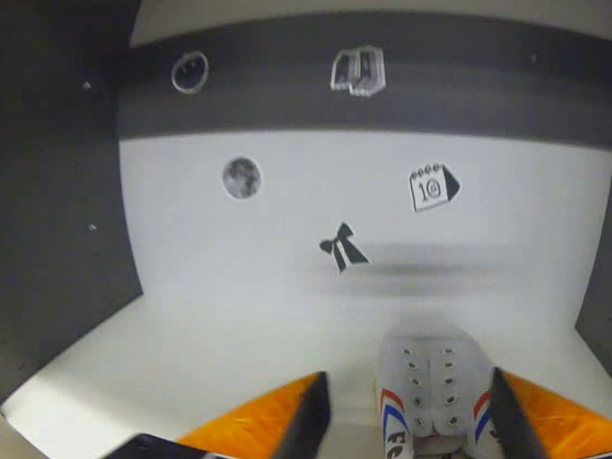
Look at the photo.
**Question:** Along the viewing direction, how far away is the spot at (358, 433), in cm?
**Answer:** 20.0 cm.

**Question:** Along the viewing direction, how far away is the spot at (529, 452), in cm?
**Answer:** 7.0 cm.

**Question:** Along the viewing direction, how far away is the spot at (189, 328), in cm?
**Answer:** 35.3 cm.

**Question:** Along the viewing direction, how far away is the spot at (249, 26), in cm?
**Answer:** 28.2 cm.

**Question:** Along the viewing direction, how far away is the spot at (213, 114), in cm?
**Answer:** 31.6 cm.

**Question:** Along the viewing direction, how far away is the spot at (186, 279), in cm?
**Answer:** 38.2 cm.

